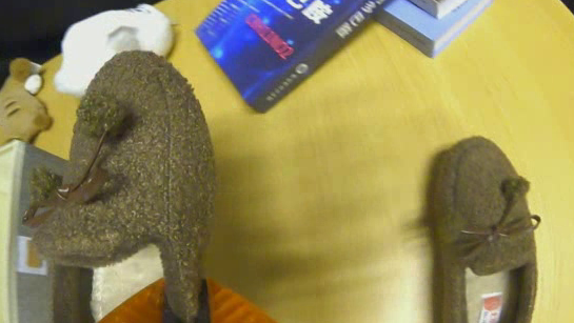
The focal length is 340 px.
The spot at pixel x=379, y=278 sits 12.0 inches from the camera.
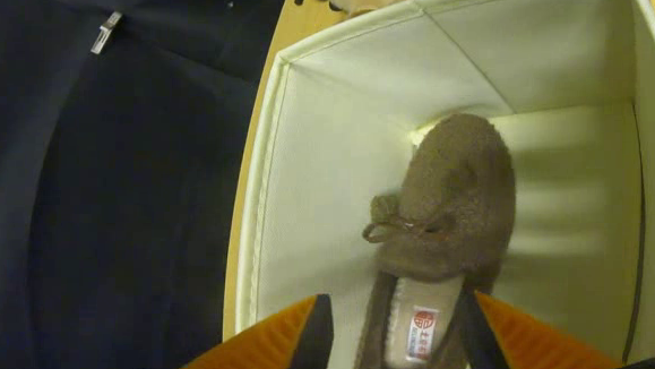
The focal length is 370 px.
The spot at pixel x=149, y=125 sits 31.8 inches from the camera.
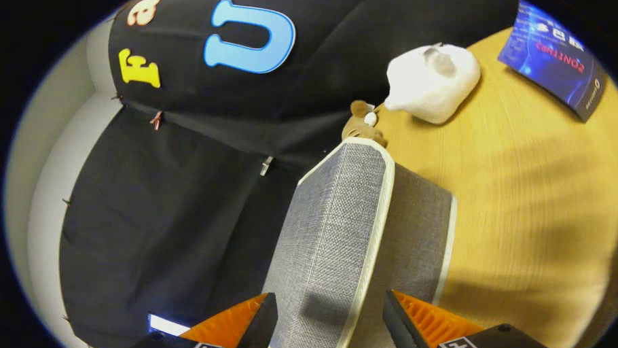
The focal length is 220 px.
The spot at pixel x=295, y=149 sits 44.1 inches from the camera.
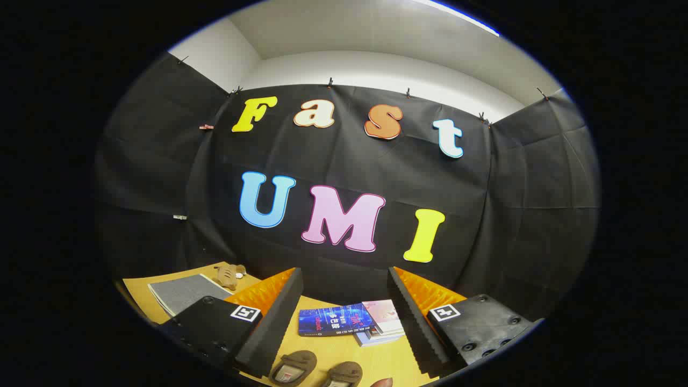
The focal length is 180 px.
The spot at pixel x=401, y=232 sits 32.2 inches from the camera.
